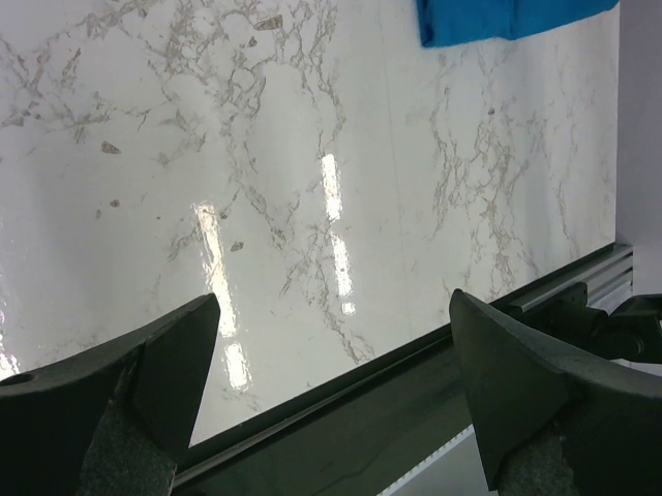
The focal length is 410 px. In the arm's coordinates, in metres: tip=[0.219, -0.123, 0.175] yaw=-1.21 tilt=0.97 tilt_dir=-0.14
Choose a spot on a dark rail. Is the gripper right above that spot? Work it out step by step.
Dark rail: pixel (414, 362)
Going straight down, the gripper lands at: (200, 263)
Gap right in the picture ≈ 0.222 m
Gap up in the picture ≈ -0.121 m
Picture right, in the arm's axes = (cos(yaw), sin(yaw)) = (cos(-1.21), sin(-1.21)) = (0.353, -0.936)
Picture up, in the arm's axes = (-sin(yaw), cos(yaw)) = (0.936, 0.353)
Move = gap right * picture right + gap up * picture up = 0.222 * (0.353, -0.936) + (-0.121) * (0.936, 0.353) = (-0.035, -0.251) m
Goal = tip + move = (0.219, -0.123) + (-0.035, -0.251) = (0.184, -0.374) m
Length of the move = sqrt((-0.035)^2 + (-0.251)^2) = 0.253 m
Lined up (within 0.02 m)? 0.253 >= 0.02, so no
